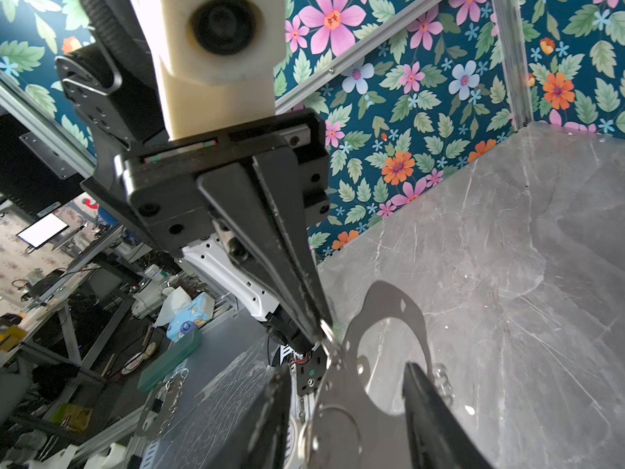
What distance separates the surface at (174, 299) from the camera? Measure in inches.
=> Close to 36.8 in.
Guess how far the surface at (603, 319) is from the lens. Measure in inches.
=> Around 12.1 in.
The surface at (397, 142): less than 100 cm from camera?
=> yes
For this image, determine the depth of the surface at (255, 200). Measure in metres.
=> Roughly 0.123 m.
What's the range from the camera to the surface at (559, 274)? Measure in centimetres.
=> The depth is 37.4 cm.
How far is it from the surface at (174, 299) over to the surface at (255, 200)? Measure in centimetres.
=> About 93.8 cm, straight-line.
